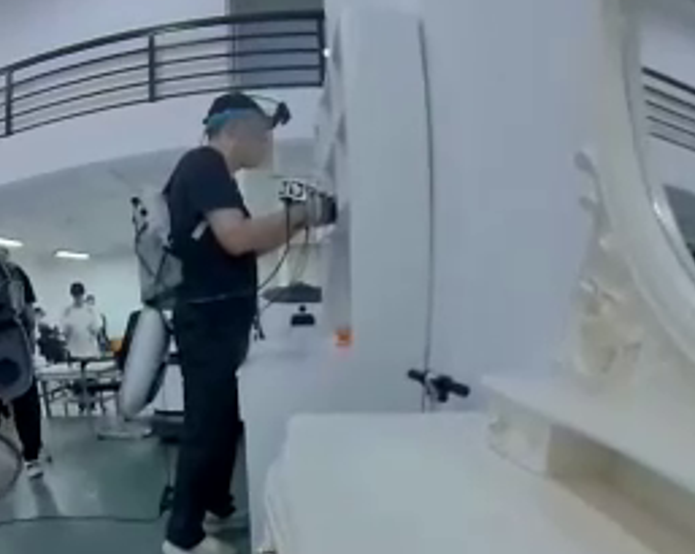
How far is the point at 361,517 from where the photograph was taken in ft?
1.129

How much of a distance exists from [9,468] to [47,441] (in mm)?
3488

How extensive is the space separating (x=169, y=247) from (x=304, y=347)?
776mm

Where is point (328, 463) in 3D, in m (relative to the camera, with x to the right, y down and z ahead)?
(-0.018, 0.234, 0.484)

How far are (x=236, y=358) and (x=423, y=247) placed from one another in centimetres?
70.1

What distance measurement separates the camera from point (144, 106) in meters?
3.483

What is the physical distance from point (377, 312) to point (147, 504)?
4.912 ft

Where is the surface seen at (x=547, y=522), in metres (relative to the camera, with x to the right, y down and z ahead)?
(0.207, 0.219, 0.340)

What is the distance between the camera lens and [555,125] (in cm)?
69.7

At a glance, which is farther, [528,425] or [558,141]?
[558,141]

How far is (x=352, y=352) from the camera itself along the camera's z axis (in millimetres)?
1274

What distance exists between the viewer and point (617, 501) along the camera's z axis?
38.2 cm

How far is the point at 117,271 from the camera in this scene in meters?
4.197

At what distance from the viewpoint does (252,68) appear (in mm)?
3653

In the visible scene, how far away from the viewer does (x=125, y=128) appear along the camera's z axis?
3444 mm

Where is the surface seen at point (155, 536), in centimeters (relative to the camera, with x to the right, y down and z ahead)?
(-79.9, 106.1, 134.0)

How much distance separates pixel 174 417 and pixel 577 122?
2.697m

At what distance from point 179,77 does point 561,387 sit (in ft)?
13.099

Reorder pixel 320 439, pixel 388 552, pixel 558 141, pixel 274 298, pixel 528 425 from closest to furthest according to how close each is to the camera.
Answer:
1. pixel 388 552
2. pixel 528 425
3. pixel 320 439
4. pixel 558 141
5. pixel 274 298

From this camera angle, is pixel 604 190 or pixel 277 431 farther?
pixel 277 431

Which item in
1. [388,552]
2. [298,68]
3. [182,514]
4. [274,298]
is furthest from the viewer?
[298,68]

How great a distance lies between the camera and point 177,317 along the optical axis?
4.288 ft

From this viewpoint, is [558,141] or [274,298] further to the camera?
[274,298]
